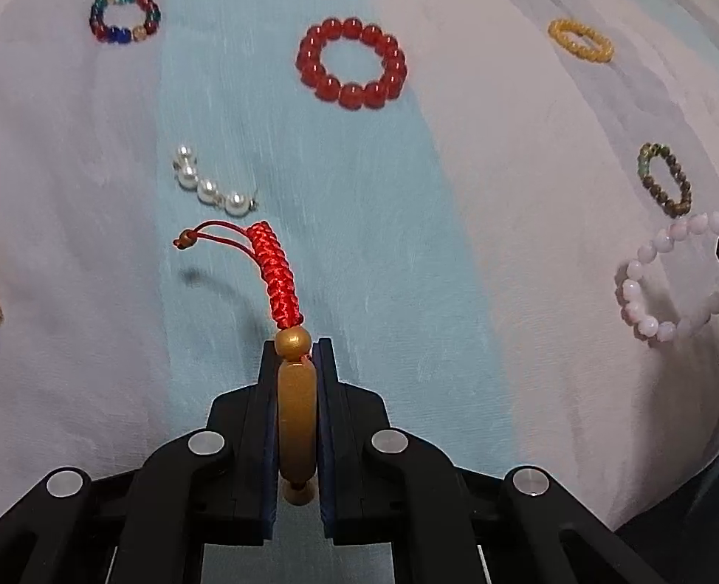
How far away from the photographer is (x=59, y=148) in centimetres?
19.1

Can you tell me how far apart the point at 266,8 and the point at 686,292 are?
1.126ft

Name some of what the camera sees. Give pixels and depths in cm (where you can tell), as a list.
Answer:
- red cord bracelet [277, 273]
- bedspread [484, 223]: 22.6 cm

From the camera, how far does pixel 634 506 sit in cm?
18.8

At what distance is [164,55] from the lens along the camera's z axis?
23.1 cm

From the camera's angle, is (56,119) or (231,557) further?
(56,119)

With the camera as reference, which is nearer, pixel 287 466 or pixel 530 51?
pixel 287 466

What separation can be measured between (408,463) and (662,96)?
43.6 cm

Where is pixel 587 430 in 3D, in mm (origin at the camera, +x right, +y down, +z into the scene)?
(113, 68, 196)

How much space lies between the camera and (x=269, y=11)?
0.870 ft

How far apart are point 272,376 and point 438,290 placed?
0.384 ft

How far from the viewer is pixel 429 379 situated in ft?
0.622

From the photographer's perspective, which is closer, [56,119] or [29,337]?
[29,337]

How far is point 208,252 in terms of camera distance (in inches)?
7.44

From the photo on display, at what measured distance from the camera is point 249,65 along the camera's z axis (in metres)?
0.238

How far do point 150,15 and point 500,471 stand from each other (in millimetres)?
338

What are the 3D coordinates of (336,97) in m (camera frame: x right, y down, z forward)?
(-0.011, -0.108, 0.236)

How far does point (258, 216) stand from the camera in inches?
7.94
